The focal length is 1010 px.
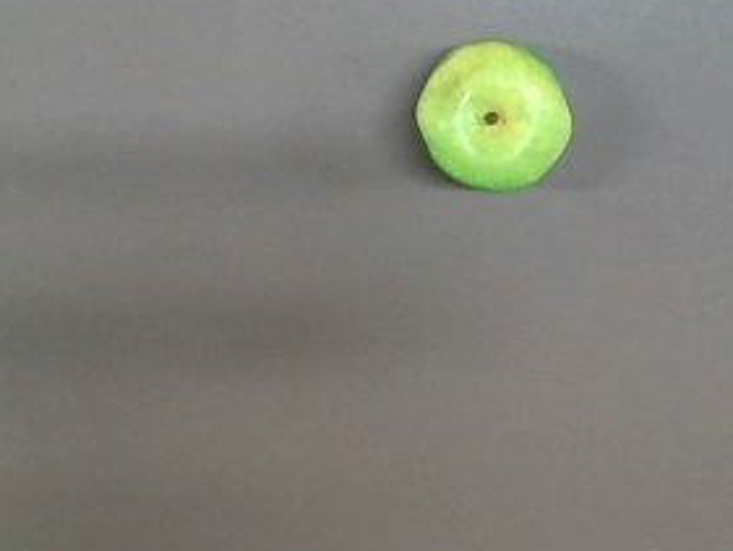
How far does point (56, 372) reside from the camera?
24.10 inches

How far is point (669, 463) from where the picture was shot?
59.6 cm

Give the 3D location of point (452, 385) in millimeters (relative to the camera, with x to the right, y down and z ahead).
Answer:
(51, 63, 594)

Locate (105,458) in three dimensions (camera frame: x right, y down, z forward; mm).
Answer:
(-157, 110, 624)

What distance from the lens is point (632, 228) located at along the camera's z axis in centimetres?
56.2

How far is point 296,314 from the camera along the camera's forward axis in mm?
591

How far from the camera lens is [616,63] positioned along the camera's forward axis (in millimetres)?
539

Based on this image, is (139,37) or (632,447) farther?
(632,447)

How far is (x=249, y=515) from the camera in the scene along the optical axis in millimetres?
627

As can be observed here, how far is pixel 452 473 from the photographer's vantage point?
1.998 ft

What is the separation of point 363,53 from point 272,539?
299 mm

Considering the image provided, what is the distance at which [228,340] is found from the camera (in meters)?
0.598

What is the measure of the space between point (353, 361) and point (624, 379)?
0.519ft

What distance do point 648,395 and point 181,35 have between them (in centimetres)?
33.6

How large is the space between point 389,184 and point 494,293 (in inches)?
3.42

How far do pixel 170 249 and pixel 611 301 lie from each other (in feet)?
0.835

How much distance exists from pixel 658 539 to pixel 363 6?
35.9 cm

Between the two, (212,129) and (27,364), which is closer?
(212,129)

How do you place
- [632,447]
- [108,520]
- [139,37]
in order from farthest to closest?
1. [108,520]
2. [632,447]
3. [139,37]

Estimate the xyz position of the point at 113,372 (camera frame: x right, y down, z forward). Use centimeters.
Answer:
(-14.9, 5.6, 60.9)

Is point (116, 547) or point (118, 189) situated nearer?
point (118, 189)

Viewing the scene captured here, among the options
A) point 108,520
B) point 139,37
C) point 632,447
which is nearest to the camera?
point 139,37

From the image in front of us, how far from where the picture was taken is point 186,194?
22.74 inches
